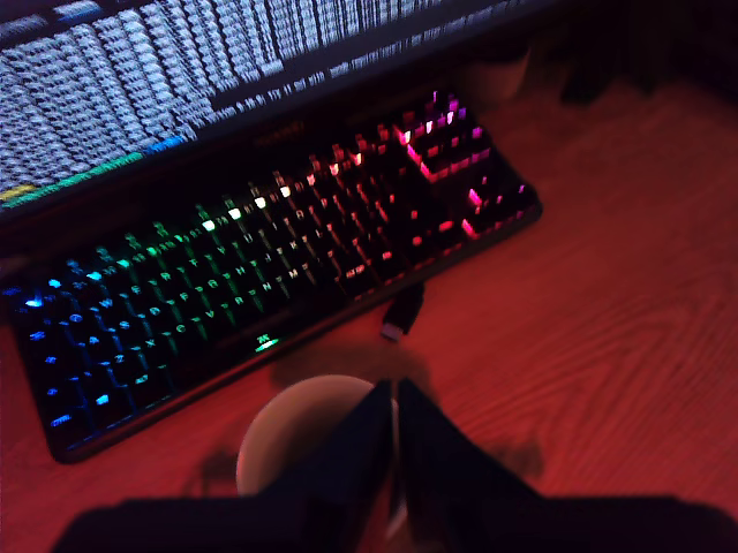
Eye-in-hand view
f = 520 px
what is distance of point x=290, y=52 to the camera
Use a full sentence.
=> From the viewpoint of this photo, point x=290, y=52 is 26.8 cm away.
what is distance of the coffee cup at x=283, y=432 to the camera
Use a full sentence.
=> The coffee cup at x=283, y=432 lies at roughly 26.3 cm from the camera.
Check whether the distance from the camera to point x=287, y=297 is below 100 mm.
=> no
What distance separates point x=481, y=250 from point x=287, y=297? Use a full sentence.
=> The segment joining point x=481, y=250 and point x=287, y=297 has a length of 13.8 cm.
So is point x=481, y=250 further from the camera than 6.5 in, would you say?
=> yes
